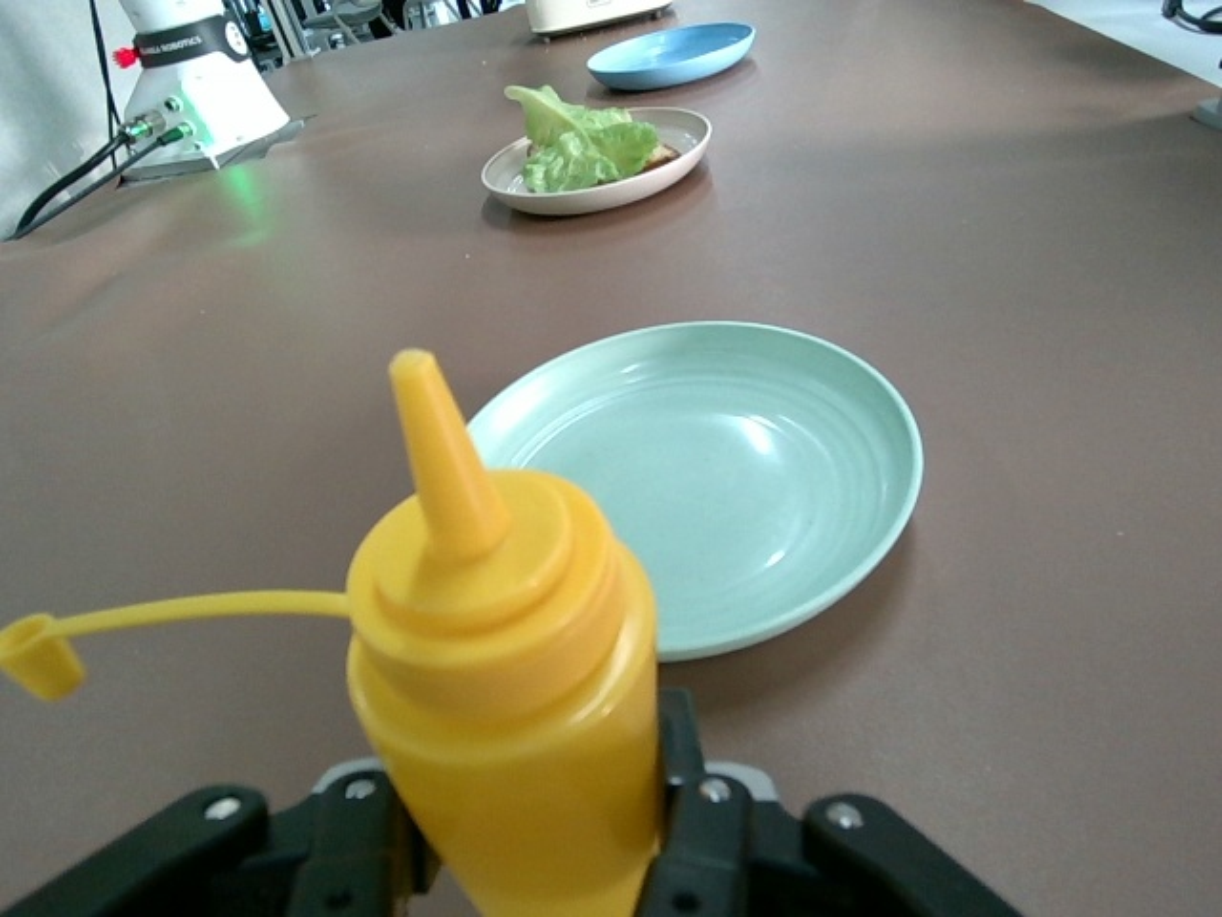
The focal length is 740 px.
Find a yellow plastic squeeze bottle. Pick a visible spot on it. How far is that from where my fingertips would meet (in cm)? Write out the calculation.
Where the fingertips would meet: pixel (566, 730), depth ≈ 16.4 cm
Yellow plastic squeeze bottle: pixel (503, 660), depth ≈ 8.7 cm
Ahead = object depth − fingertip depth = 8.7 − 16.4 = -7.7 cm
Right of the fingertips ≈ -0.2 cm
Down from the fingertips ≈ -3.6 cm
Straight-line distance = √(ahead² + right² + down²) = √((-7.7)² + (-0.2)² + (-3.6)²) = 8.5 cm
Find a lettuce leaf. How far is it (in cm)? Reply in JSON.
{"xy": [587, 148], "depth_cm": 59.2}
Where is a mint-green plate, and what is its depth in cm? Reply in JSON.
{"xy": [749, 457], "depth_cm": 32.8}
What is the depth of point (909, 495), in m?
0.271
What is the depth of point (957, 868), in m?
0.097
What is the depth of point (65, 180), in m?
0.937
